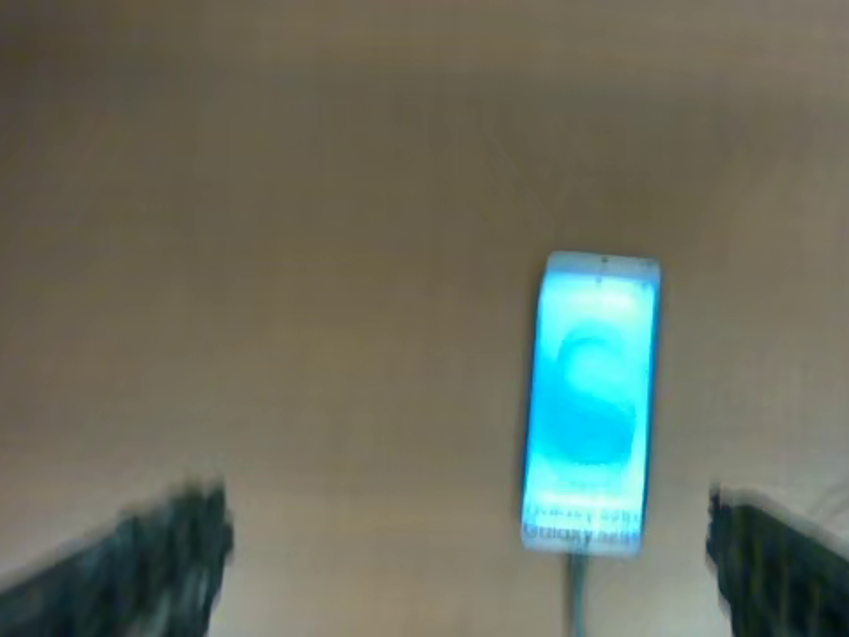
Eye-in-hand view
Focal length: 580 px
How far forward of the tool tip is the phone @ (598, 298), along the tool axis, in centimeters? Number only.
25.0
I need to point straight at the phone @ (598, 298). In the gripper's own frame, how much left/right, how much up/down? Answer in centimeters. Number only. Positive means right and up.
(+7.2, -7.0)
